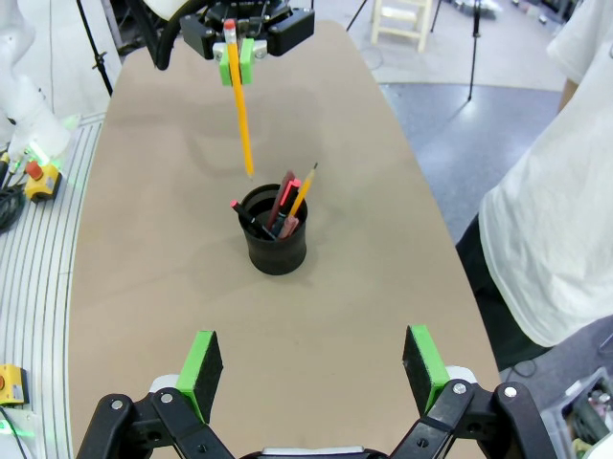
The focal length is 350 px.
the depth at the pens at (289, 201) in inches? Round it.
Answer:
~17 in
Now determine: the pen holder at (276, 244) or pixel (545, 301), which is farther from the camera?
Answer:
Pixel (545, 301)
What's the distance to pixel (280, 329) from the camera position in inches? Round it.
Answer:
~17 in
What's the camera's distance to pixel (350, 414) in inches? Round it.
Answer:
~15 in
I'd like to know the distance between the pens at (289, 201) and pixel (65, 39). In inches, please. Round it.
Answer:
~71 in
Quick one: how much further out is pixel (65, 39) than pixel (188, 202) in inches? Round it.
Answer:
~29 in
